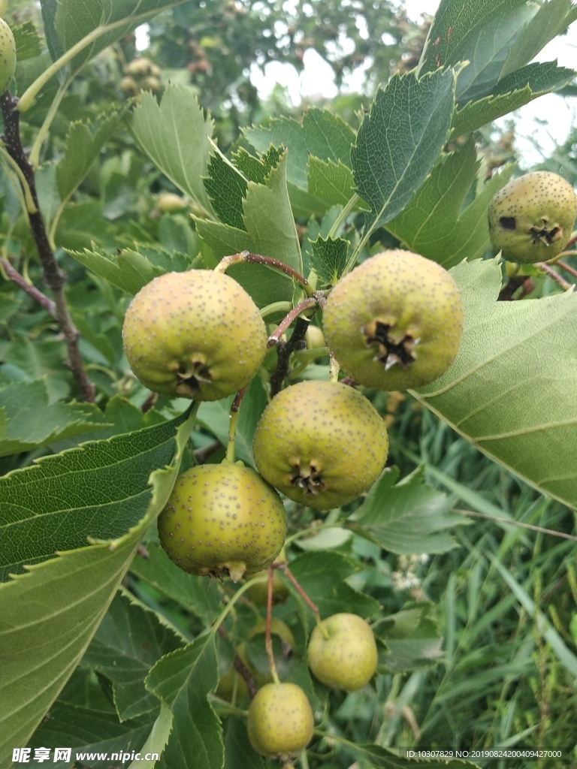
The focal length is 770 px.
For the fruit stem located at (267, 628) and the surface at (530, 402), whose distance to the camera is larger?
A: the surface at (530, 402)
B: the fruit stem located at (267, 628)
B
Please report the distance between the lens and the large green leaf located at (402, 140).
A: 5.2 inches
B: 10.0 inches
A
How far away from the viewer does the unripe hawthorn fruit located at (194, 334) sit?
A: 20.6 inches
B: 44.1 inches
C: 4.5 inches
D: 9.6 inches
C
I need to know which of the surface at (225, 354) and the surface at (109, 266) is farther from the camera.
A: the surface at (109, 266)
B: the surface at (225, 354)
A
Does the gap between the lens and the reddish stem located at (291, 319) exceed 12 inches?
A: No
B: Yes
A
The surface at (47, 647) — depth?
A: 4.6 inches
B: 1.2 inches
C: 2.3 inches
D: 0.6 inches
A
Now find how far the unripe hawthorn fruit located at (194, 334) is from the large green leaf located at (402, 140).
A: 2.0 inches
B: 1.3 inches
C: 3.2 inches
A
